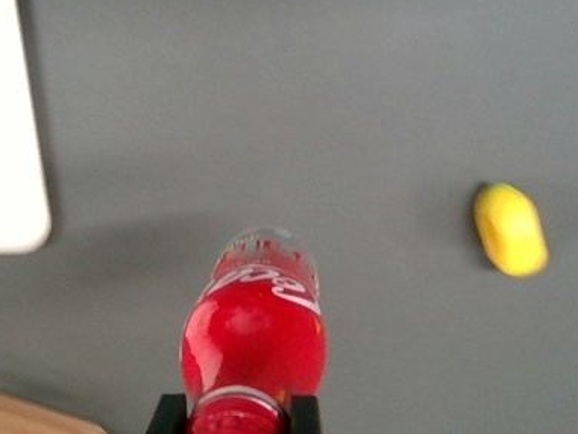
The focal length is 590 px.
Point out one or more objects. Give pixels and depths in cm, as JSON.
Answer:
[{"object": "bottle", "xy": [252, 334], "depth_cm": 16.8}]

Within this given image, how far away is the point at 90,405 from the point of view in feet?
1.935

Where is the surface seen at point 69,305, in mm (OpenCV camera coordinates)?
(-212, 86, 553)

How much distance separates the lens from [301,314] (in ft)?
0.594

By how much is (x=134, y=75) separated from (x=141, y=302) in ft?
0.697

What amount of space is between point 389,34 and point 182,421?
41.5 centimetres

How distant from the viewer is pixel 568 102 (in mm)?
512

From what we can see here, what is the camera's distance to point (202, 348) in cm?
16.9

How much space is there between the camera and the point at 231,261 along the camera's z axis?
22.8 cm

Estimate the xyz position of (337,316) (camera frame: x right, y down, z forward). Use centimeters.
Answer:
(4.6, 9.7, 56.7)

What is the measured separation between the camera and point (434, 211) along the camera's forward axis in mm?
538

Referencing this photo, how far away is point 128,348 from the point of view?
1.869ft

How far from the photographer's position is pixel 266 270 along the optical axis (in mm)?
203

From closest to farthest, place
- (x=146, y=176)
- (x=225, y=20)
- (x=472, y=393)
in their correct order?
(x=225, y=20)
(x=146, y=176)
(x=472, y=393)

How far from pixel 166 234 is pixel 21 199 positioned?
0.430 ft

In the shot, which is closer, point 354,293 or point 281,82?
point 281,82

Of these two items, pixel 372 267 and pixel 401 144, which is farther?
pixel 372 267

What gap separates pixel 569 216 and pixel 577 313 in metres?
0.103
